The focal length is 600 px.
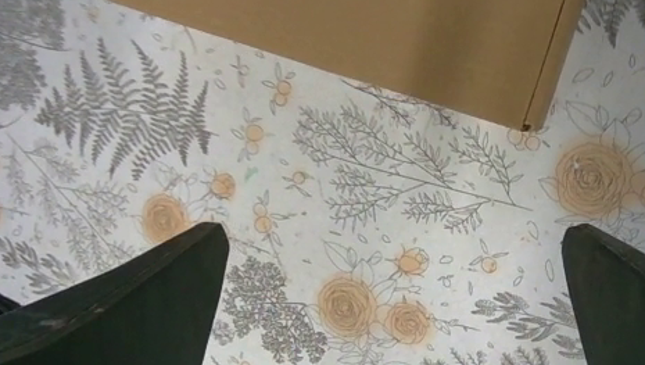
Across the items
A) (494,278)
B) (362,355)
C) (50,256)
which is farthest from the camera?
(50,256)

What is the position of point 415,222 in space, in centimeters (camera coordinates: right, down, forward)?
(5.7, 2.4, 36.3)

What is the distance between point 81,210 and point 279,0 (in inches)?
9.95

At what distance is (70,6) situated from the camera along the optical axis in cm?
45.8

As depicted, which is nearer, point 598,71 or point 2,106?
point 598,71

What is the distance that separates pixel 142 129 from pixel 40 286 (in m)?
0.162

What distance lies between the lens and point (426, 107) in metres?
0.352

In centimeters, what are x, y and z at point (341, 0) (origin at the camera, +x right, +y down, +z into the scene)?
(1.0, -9.2, 30.1)

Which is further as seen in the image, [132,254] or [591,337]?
[132,254]

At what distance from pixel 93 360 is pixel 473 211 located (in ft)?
0.928

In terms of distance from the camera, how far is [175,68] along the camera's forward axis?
0.425 metres

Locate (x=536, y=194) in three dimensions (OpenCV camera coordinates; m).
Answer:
(0.122, 0.007, 0.330)

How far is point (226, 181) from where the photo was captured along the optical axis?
41.8 centimetres

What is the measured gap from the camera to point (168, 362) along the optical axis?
4.66 inches

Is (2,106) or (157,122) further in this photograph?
(2,106)

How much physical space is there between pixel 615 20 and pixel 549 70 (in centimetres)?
7.1

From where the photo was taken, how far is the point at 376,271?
0.378m

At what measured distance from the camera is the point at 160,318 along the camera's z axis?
11.4 centimetres

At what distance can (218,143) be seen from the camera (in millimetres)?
417

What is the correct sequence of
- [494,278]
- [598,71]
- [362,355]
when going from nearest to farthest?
[598,71]
[494,278]
[362,355]

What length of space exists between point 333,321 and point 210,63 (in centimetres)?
19.0

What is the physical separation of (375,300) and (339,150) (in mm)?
97

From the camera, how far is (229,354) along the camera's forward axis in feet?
1.420
